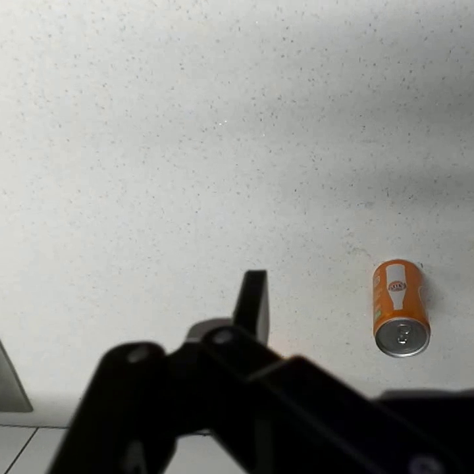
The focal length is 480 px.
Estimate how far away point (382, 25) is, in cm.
42.7
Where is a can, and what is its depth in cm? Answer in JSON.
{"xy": [399, 318], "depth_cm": 46.0}
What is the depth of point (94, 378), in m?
0.102
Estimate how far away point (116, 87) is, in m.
0.486
